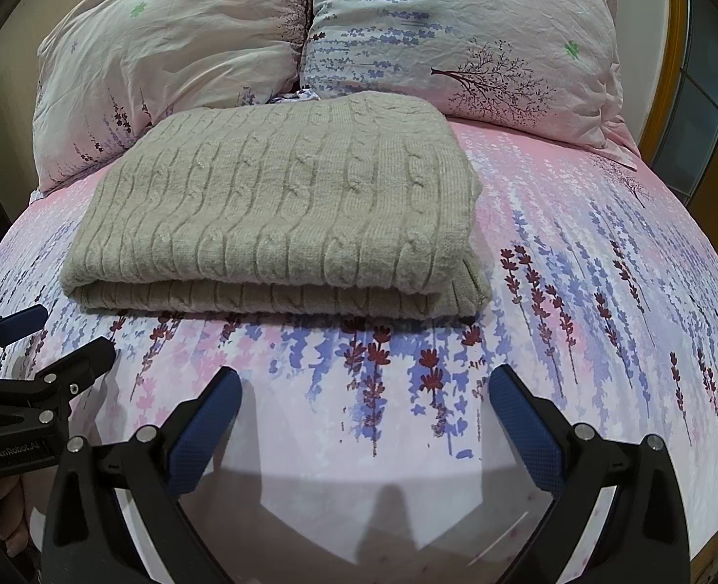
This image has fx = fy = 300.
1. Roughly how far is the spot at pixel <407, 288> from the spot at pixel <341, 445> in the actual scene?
Approx. 6.2 centimetres.
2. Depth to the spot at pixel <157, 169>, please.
Approx. 13.5 centimetres.
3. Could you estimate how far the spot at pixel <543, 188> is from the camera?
Approx. 20.7 centimetres.
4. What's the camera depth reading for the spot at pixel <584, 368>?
Approx. 11.0 centimetres.
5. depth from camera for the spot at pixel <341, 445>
Approx. 9.8 centimetres.
